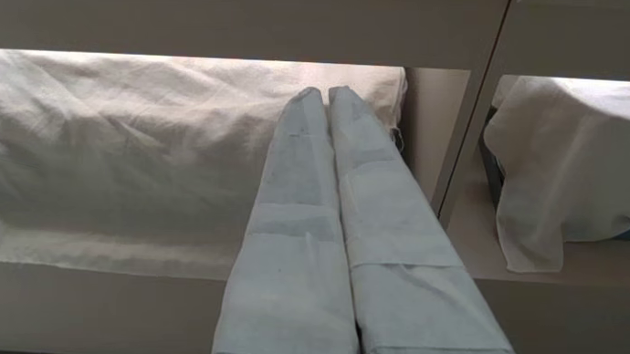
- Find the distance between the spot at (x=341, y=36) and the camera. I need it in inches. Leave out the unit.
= 22.9
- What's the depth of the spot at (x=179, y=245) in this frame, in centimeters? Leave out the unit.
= 91.7
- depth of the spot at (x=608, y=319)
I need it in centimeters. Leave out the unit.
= 101.1
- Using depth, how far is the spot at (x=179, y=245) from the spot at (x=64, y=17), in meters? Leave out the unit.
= 0.443
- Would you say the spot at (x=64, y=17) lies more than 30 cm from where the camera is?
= Yes
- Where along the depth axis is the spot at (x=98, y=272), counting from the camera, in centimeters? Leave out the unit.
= 91.2
